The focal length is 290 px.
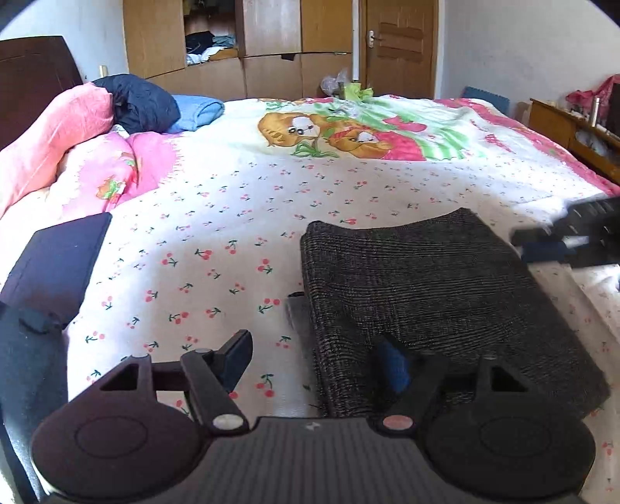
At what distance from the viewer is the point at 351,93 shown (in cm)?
176.0

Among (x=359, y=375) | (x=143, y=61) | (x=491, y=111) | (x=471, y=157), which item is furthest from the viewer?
(x=143, y=61)

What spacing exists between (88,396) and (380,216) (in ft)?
1.028

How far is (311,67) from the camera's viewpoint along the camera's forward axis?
1.757 meters

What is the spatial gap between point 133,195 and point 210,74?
5.928 feet

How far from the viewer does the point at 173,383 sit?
3.32 inches

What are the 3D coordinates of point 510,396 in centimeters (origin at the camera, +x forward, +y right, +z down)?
(6.0, 5.5, 3.6)

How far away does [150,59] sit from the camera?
1.409m

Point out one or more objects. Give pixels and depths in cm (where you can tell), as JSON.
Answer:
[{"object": "folded navy garment", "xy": [58, 264]}, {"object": "cartoon blanket", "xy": [349, 132], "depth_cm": 58.2}, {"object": "cherry-print bed sheet", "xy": [217, 240], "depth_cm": 29.6}, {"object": "wooden table", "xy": [574, 132]}]

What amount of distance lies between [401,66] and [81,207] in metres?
3.071

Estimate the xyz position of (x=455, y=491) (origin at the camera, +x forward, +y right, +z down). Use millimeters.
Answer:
(36, 27, 42)

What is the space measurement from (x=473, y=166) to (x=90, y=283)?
66.8 cm

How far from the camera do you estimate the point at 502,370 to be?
0.076m

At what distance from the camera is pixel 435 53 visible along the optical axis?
7.350 ft

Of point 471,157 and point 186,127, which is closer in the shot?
point 471,157

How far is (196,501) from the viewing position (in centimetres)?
3.4

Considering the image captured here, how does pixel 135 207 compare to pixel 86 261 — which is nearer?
pixel 86 261

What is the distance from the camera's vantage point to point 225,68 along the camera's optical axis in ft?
5.368
